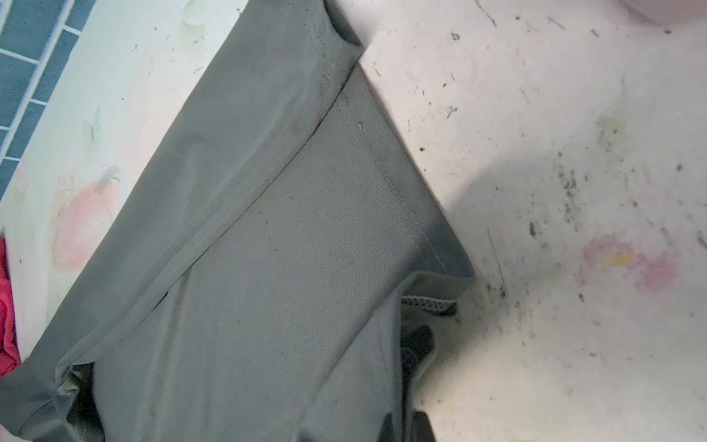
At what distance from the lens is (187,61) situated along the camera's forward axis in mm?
296

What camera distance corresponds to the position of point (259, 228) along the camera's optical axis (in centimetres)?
22.7

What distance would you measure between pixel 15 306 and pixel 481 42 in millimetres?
664

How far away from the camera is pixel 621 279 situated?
0.108 metres

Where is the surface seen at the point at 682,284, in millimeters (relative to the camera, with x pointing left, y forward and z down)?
(-110, 98, 20)

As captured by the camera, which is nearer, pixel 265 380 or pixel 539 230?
pixel 539 230

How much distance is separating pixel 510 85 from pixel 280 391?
195mm

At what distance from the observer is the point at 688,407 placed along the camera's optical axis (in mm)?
94

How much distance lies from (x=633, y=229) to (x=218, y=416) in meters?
0.255

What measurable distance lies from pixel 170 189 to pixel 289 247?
12.6 centimetres

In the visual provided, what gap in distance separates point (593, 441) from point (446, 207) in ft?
0.331

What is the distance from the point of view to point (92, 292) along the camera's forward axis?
1.157 feet

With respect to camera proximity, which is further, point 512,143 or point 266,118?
point 266,118

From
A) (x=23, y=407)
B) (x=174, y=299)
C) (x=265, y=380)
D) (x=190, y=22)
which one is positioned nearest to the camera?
(x=265, y=380)

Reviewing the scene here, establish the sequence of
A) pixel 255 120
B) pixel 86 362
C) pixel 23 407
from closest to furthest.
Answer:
pixel 255 120 < pixel 86 362 < pixel 23 407

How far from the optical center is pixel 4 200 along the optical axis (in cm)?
58.4

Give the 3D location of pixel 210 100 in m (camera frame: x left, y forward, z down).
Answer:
(0.096, 0.256, -0.077)

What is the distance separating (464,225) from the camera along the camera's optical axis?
0.145 meters

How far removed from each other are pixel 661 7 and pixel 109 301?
0.411 meters

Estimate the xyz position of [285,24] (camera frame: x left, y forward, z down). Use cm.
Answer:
(3.9, 21.8, -11.1)

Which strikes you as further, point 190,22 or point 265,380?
point 190,22

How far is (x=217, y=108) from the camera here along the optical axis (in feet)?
0.830

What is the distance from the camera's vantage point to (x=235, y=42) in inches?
9.51
